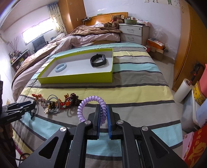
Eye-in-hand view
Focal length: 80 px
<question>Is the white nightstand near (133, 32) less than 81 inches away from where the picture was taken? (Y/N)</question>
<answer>Y</answer>
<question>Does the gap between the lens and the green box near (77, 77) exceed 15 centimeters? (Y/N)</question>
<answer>Y</answer>
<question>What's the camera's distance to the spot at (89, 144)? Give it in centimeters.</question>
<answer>11</answer>
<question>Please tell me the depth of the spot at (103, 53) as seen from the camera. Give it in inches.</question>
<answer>11</answer>
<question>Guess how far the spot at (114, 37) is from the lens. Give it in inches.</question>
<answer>41</answer>
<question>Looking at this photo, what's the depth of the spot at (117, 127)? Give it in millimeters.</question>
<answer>70</answer>
